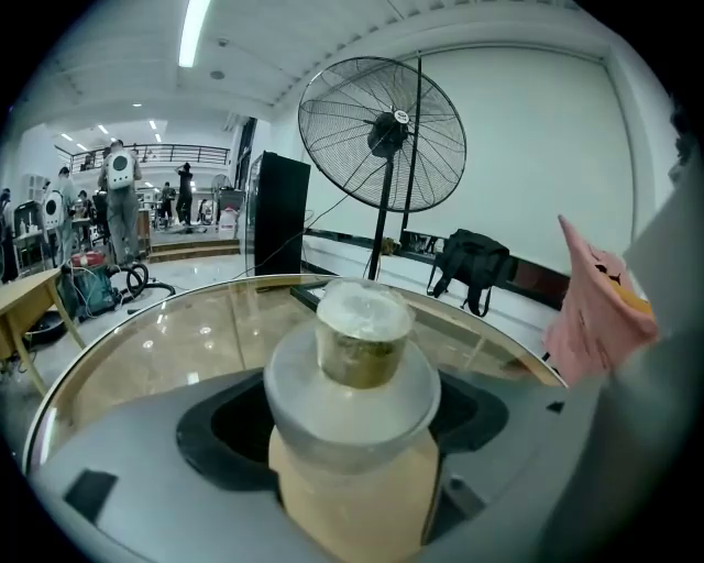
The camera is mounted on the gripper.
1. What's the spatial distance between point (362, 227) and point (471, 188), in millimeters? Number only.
1174
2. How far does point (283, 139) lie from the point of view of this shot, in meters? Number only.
2.45
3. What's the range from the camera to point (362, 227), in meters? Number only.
1.88
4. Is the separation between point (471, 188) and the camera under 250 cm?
Yep.
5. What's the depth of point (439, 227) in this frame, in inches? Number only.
51
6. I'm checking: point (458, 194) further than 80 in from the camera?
Nope.
